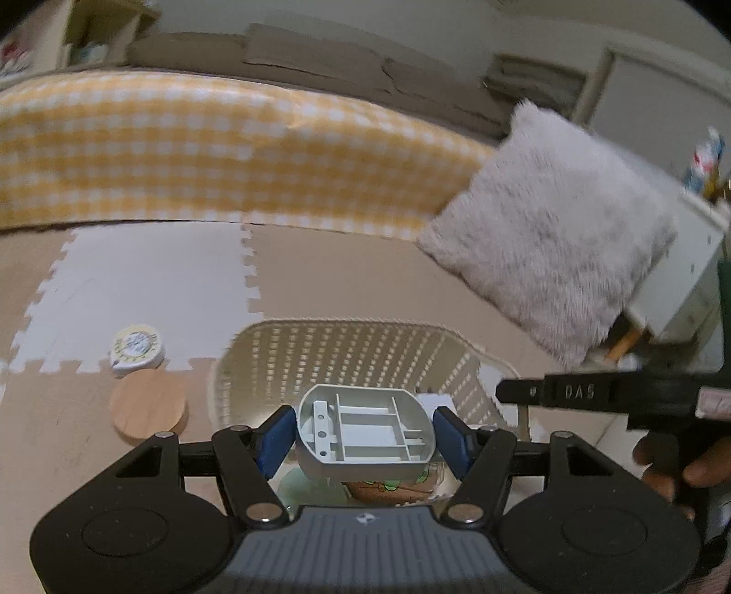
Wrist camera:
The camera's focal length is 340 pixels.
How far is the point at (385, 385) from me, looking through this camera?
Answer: 30.2 cm
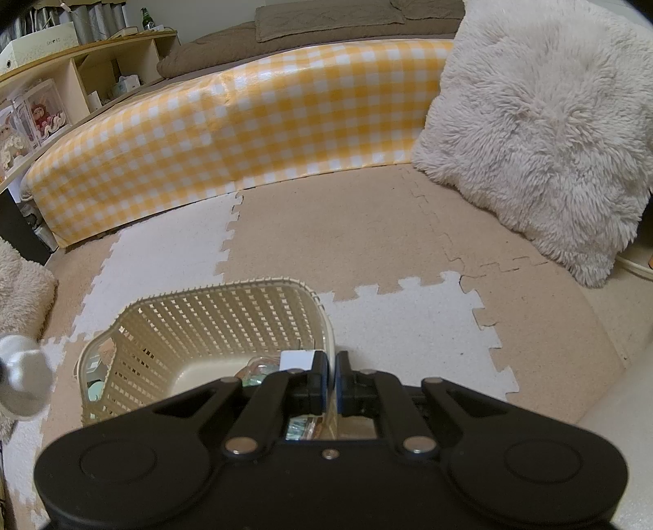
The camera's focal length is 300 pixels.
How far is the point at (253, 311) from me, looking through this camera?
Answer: 24.1 cm
